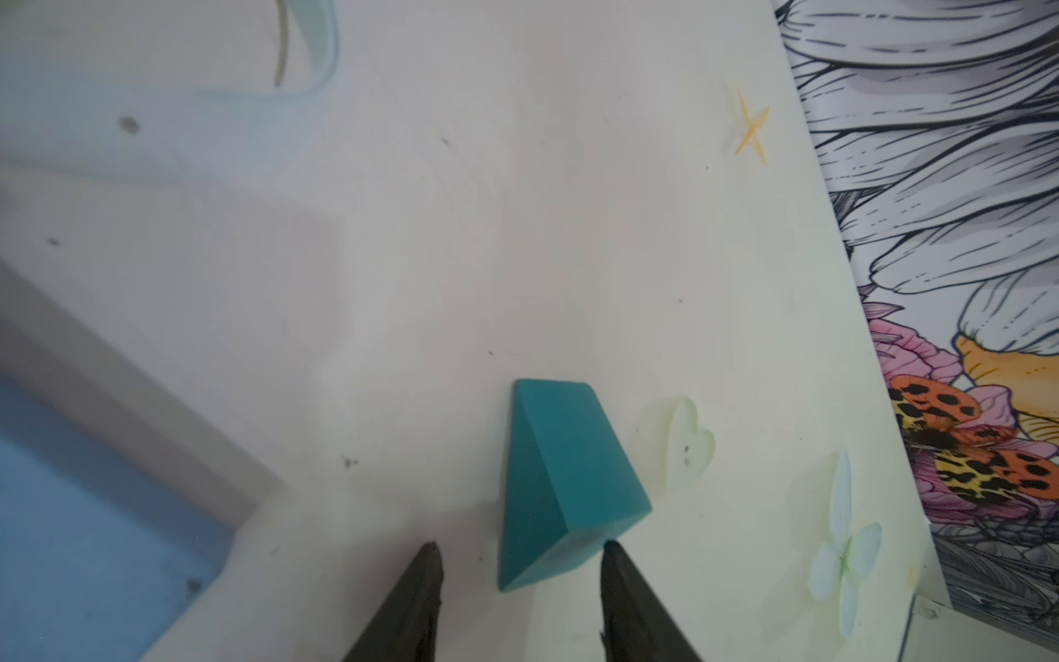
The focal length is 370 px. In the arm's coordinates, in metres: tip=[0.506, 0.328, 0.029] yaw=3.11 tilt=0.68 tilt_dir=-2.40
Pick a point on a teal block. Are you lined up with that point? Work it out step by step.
Teal block: at (575, 490)
Where the gripper would land if lowered straight down: (520, 555)
Error right in the image ~ 0.011 m
Error up in the image ~ 0.016 m
Image right, in the arm's axes = (cos(yaw), sin(yaw)) = (cos(3.11), sin(3.11)) = (-1.000, 0.032)
Image up, in the arm's axes = (-sin(yaw), cos(yaw)) = (-0.032, -1.000)
Move = error right * image right + error up * image up = 0.011 * (-1.000, 0.032) + 0.016 * (-0.032, -1.000) = (-0.012, -0.016) m
Target = tip + move = (0.506, 0.328) + (-0.012, -0.016) = (0.494, 0.312) m
Length of the move = sqrt((-0.012)**2 + (-0.016)**2) = 0.02000 m
Lined up (within 0.02 m)? 0.02000 >= 0.02, so no
